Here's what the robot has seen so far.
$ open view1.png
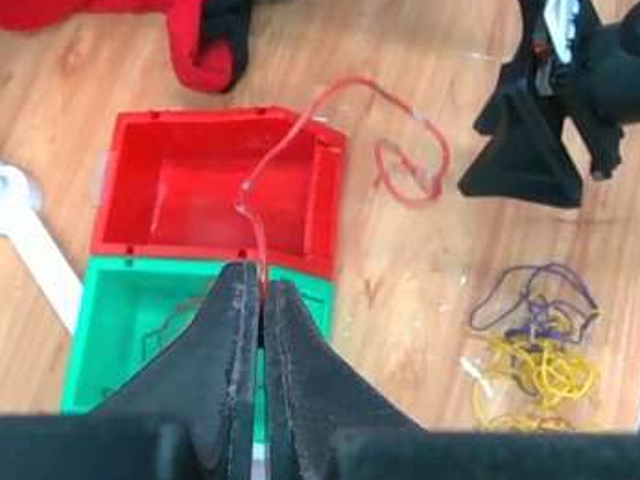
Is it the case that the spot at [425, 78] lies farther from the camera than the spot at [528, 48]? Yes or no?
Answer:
yes
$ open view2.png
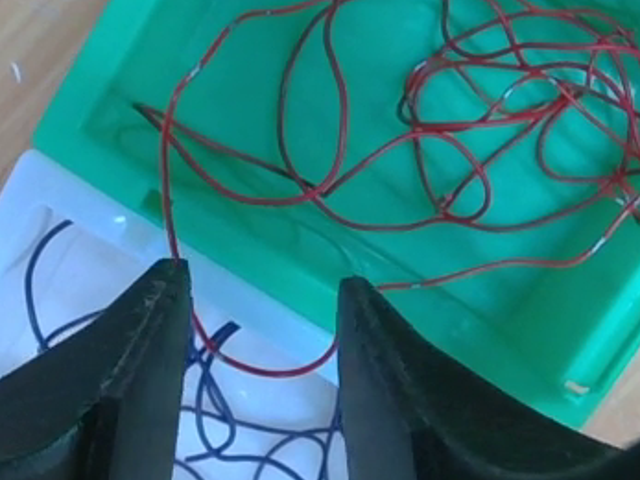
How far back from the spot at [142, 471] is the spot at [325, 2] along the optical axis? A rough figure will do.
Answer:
Looks like 0.15 m.
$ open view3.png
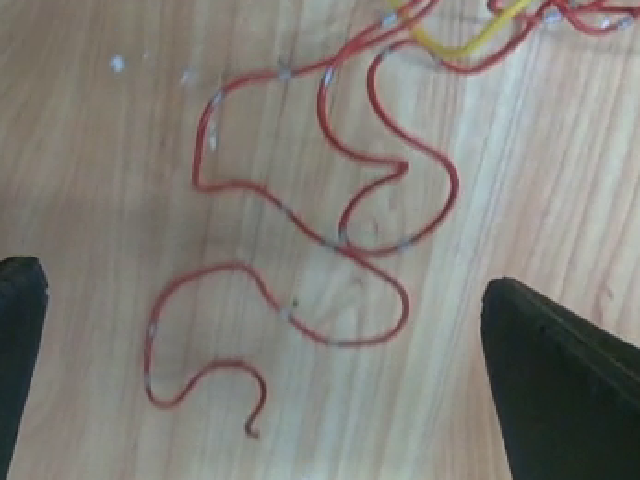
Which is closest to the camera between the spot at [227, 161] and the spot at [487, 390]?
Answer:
The spot at [227, 161], I think.
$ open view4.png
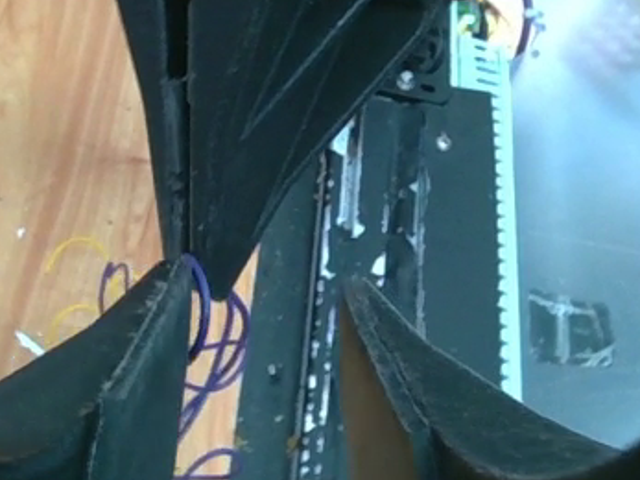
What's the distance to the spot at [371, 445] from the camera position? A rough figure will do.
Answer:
0.11 m, roughly.
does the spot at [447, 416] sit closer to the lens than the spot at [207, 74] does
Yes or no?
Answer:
yes
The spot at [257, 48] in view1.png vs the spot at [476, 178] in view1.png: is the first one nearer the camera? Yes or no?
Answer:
no
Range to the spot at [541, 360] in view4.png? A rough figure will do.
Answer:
About 0.50 m from the camera.
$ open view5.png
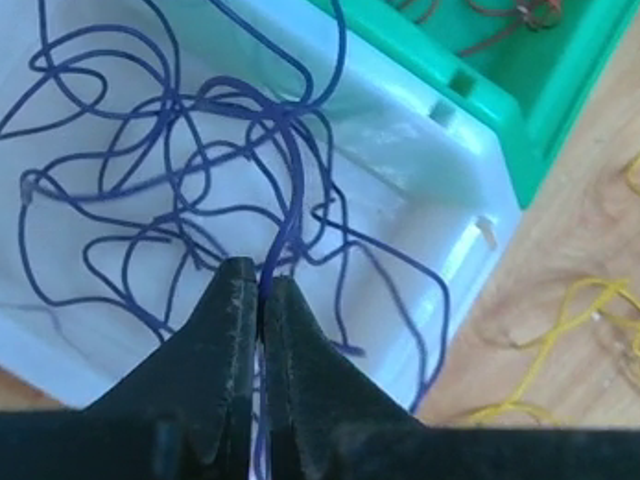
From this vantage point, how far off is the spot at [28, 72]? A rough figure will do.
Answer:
0.22 m or so.
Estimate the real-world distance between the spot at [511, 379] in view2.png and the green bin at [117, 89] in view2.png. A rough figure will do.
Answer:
My estimate is 0.13 m.
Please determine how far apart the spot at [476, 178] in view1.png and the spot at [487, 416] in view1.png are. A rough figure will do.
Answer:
I get 0.18 m.
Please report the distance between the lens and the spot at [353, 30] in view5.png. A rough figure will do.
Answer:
The camera is 0.21 m from the spot at [353, 30] in view5.png.
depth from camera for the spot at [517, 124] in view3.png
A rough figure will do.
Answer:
The camera is 0.18 m from the spot at [517, 124] in view3.png.
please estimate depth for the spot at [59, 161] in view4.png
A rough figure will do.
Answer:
Roughly 0.47 m from the viewpoint.
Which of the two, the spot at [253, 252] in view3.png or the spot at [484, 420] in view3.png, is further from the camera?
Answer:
The spot at [484, 420] in view3.png is the farther one.
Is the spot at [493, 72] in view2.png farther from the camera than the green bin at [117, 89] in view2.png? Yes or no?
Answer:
yes
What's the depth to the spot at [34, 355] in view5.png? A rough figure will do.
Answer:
It's 0.19 m away.
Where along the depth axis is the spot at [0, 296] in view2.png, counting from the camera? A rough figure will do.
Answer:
That's 0.20 m.
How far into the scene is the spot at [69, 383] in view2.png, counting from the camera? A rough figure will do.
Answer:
The spot at [69, 383] in view2.png sits about 0.09 m away.
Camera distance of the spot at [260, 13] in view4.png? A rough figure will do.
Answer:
It's about 0.13 m away.
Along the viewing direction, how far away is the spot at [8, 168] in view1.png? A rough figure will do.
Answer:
Close to 0.69 m.
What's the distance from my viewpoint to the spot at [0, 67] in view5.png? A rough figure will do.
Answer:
Close to 0.21 m.
